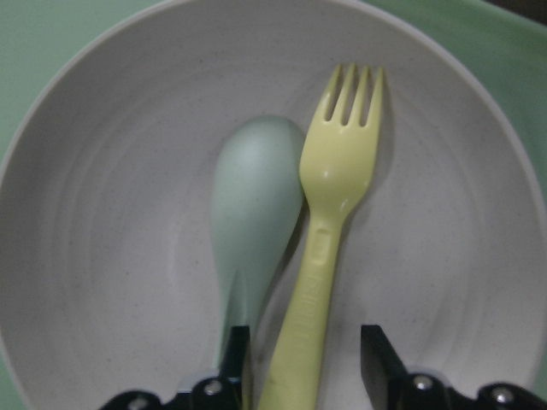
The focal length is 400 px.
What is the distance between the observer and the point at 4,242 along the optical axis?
0.478 ft

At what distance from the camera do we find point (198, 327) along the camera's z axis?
16.1 centimetres

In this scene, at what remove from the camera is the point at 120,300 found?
0.533 ft

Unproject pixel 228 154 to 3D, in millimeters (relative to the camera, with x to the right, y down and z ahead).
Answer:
(-18, -20, 151)

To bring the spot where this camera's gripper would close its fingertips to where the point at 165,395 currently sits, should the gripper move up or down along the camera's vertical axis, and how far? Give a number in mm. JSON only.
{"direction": "down", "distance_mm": 19}

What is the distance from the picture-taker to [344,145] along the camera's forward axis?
0.14 metres

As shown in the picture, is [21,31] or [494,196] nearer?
[494,196]

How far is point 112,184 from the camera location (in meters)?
0.16

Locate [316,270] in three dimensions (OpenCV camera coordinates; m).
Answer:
(0.016, 0.024, 0.148)

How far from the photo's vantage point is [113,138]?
153 mm

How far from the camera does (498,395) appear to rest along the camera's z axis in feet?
0.34

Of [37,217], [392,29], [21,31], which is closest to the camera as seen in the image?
[392,29]

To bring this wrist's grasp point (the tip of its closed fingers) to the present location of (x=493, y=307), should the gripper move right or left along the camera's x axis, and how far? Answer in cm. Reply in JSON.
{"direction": "right", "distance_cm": 6.5}

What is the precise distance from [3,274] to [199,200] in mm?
77

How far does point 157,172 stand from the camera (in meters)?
0.16

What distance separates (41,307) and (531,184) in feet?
0.60

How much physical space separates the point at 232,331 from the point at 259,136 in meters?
0.07

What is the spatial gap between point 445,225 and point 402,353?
0.05m

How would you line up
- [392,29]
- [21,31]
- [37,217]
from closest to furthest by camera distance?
[392,29] → [37,217] → [21,31]

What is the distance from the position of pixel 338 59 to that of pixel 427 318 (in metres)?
0.10

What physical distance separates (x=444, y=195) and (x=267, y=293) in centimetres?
7.6

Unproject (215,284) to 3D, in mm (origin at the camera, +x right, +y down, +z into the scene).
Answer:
(-24, 31, 160)

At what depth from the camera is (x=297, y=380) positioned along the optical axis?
150 mm

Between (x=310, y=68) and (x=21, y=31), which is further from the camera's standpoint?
(x=21, y=31)

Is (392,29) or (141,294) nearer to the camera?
(392,29)

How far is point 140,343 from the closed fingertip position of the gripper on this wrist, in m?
0.07

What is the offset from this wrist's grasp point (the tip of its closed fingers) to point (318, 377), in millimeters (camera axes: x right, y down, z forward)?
(4, 7, -9)
